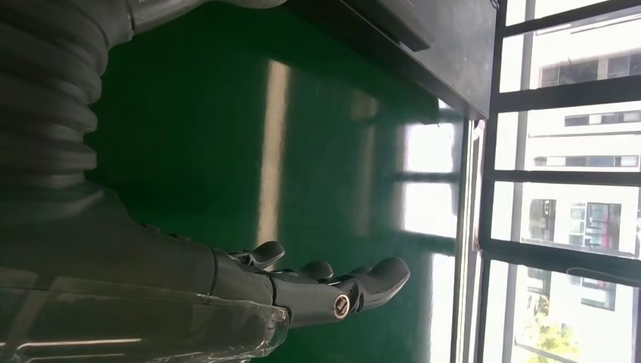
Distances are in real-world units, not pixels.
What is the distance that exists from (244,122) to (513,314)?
9.271 feet

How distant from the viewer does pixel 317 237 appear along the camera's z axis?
0.36m

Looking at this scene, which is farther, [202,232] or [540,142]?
[540,142]

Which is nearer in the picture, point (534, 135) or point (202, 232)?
point (202, 232)

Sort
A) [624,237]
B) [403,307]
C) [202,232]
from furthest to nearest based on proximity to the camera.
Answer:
[624,237]
[403,307]
[202,232]

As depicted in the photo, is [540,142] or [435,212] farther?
[540,142]

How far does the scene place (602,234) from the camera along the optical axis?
82.83 inches

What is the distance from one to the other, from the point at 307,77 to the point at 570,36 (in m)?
2.80

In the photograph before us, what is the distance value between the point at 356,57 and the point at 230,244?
26.2cm

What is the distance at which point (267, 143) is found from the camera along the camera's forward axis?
0.992 feet

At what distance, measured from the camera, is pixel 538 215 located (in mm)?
2366

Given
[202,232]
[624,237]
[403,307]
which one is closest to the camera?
[202,232]

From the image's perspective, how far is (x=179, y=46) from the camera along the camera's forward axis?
9.33 inches

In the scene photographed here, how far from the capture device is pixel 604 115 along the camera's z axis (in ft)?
6.92

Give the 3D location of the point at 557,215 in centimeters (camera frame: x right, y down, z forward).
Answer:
(168.7, 20.9, 228.5)

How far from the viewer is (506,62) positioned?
2.57 m

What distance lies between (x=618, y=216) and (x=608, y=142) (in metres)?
0.48

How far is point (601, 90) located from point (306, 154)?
2626 millimetres

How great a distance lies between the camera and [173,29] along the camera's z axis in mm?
232

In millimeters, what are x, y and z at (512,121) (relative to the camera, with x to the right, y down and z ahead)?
(1511, -505, 2535)

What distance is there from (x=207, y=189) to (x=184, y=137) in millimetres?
45

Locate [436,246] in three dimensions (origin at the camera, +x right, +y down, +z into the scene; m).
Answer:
(0.222, 0.115, 0.616)

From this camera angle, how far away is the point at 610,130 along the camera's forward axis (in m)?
2.08
